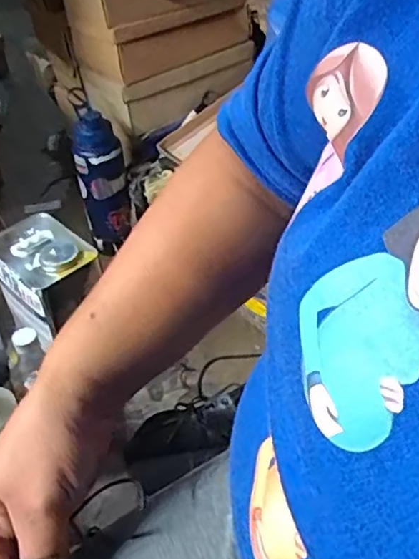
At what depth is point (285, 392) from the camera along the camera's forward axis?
0.204 meters

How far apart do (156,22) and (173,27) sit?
0.126 ft

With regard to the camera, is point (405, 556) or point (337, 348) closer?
point (405, 556)

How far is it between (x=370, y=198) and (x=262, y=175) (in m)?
0.156

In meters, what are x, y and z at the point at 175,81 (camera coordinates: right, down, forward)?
(-0.067, -0.387, 1.094)

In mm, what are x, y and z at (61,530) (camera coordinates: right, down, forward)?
(-74, 126, 301)

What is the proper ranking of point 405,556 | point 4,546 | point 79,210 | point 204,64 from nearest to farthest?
point 405,556, point 4,546, point 204,64, point 79,210

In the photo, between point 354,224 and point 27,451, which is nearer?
point 354,224

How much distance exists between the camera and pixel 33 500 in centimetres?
29.8

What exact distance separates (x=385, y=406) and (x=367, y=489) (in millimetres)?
25

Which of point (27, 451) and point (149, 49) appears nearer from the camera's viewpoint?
point (27, 451)

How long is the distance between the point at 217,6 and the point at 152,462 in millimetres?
841

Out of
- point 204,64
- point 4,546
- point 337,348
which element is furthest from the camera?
point 204,64

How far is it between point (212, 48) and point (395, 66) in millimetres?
1000

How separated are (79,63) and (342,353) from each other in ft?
3.459

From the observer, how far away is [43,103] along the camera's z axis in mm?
1544

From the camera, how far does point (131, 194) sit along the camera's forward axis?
3.539 ft

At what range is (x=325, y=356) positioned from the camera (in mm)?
181

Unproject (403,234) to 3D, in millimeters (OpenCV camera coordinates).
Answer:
(59, -14, 170)

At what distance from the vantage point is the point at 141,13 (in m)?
0.988

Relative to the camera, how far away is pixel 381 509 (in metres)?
0.164

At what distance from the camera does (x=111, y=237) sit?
3.755ft

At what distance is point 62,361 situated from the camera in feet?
1.069
